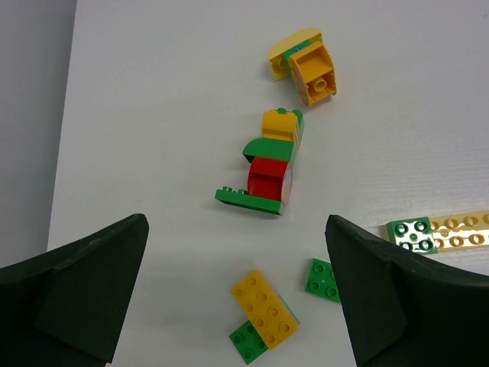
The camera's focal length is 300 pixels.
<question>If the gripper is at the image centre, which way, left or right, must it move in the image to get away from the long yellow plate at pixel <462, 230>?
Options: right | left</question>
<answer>left</answer>
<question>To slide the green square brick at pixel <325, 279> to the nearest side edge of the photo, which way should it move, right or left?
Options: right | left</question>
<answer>right</answer>
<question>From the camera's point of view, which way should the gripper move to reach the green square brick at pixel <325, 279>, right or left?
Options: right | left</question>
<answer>right</answer>
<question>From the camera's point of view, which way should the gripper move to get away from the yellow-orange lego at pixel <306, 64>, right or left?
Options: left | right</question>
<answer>left</answer>
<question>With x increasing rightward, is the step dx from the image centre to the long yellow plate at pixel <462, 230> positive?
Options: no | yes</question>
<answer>yes</answer>
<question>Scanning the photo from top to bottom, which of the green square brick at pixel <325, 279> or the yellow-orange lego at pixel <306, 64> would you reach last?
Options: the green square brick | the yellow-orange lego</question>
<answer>the green square brick</answer>
